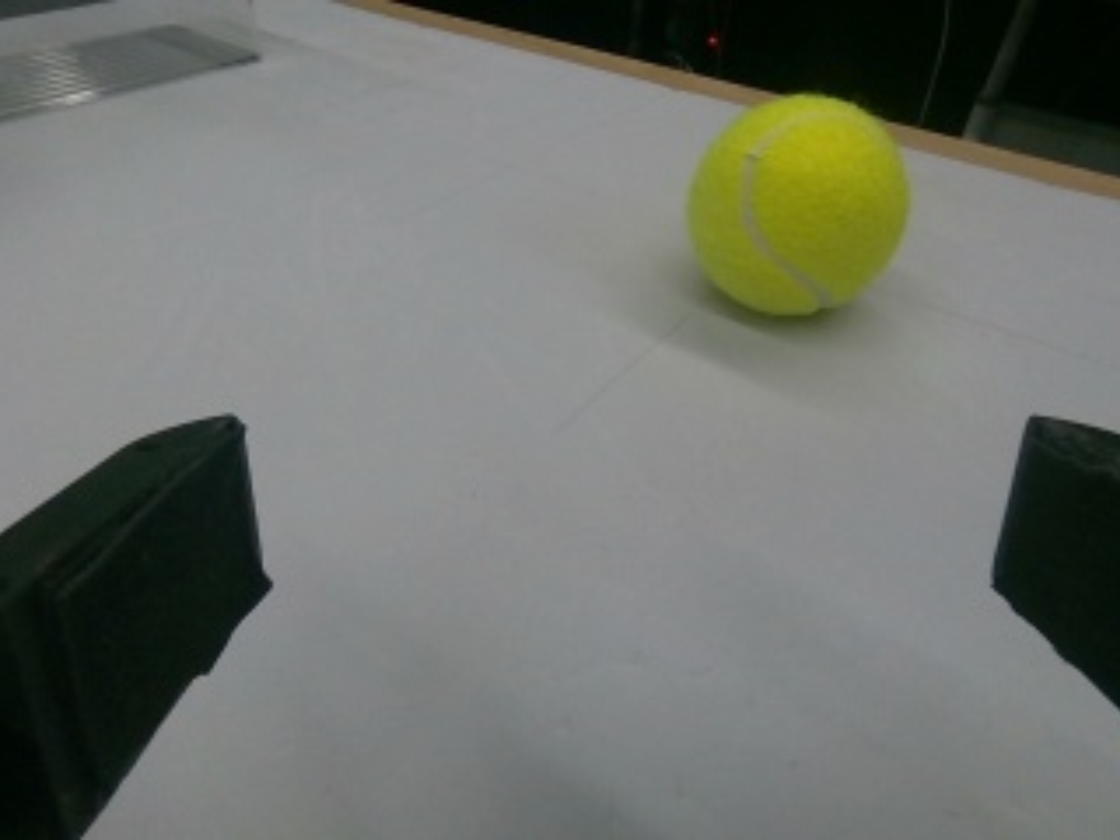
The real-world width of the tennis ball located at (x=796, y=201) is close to 6.3 cm.
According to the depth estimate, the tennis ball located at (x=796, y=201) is 20.9 cm from the camera.
